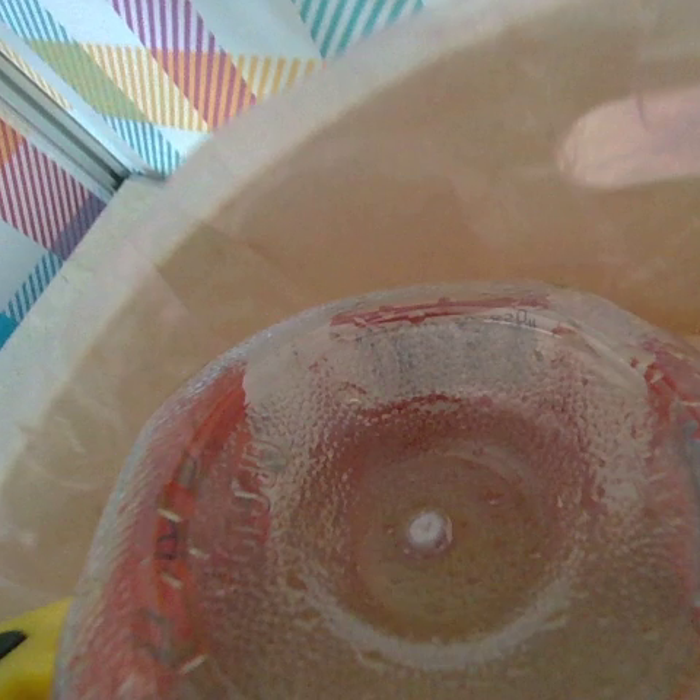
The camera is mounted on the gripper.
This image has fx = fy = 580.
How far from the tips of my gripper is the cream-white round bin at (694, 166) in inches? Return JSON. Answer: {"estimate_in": 4.3}
